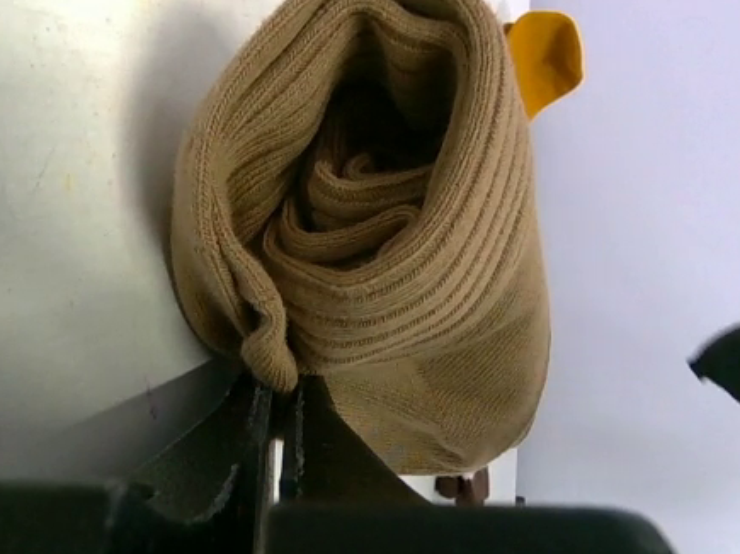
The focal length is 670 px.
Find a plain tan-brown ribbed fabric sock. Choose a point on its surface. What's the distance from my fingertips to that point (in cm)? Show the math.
Where the fingertips would meet: pixel (287, 372), depth ≈ 14.9 cm
Plain tan-brown ribbed fabric sock: pixel (356, 237), depth ≈ 12.5 cm
Ahead = object depth − fingertip depth = 12.5 − 14.9 = -2.4 cm
Right of the fingertips ≈ 1.4 cm
Down from the fingertips ≈ -2.8 cm
Total distance = √(ahead² + right² + down²) = √((-2.4)² + 1.4² + (-2.8)²) = 3.9 cm
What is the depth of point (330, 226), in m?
0.130
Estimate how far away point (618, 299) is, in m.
0.605
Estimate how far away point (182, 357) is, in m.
0.129
